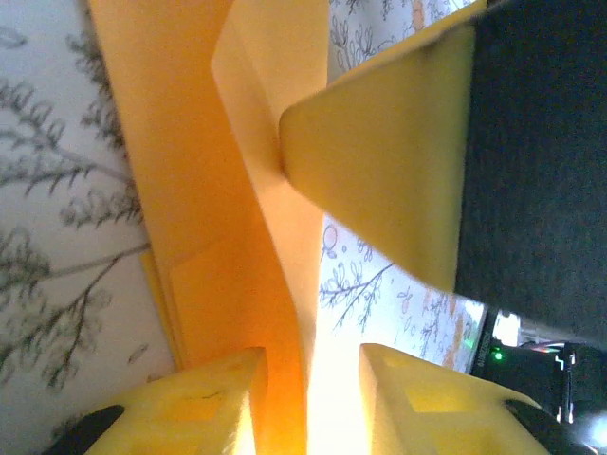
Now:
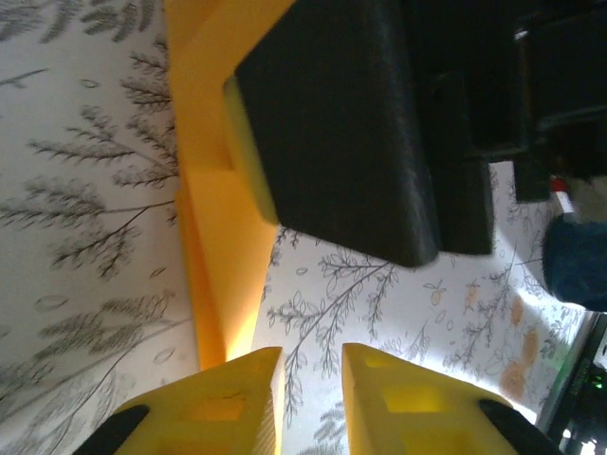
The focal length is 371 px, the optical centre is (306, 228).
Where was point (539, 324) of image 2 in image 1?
[464, 310]
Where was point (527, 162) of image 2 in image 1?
moved
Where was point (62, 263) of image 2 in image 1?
out of view
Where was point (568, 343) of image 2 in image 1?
[477, 322]
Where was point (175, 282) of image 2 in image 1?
[163, 362]
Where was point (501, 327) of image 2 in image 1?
[443, 321]
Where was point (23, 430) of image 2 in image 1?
out of view
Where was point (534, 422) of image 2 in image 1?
hidden
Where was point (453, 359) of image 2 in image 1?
hidden
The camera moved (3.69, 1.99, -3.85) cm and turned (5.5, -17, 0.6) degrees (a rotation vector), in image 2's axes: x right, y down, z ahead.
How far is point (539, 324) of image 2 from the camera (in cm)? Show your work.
In image 1: (464, 310)
Lens distortion: small
Without the rotation = (464, 310) rotated by (-5.5, 17, -0.6) degrees = (627, 367)
Shift in x = 627 - 539 = 88 px
Pixels from centre = 627 - 306 = 321 px
Depth = (focal length * move right - pixels from centre * move ahead) / shift = (371 * 3.69 - 321 * (-3.85)) / 88 = (1368.99 - (-1235.85)) / 88 = 2604.84 / 88 = 29.6 cm
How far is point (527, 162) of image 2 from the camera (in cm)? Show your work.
In image 1: it moved, so can't triangulate
Depth by eye ≈ 9.8 cm
